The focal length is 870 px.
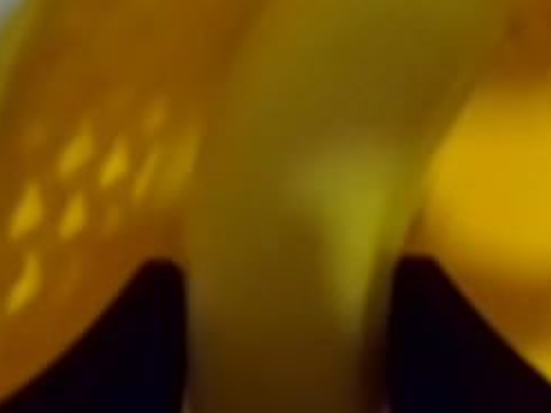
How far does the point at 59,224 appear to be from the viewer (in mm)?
160

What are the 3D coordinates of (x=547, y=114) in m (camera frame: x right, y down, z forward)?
(0.072, -0.024, 0.222)

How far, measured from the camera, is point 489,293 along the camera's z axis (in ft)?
0.729

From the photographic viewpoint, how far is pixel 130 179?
181 millimetres

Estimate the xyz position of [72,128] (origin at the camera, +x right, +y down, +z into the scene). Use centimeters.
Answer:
(-3.7, -1.4, 15.3)

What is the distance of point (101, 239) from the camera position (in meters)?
0.178

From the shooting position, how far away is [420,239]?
0.221 meters

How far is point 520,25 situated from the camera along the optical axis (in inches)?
8.52

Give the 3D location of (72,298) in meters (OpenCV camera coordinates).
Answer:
(-0.041, 0.019, 0.171)

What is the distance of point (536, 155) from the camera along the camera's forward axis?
0.223 metres

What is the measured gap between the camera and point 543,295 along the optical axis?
224 mm

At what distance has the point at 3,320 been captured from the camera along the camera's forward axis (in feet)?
0.485
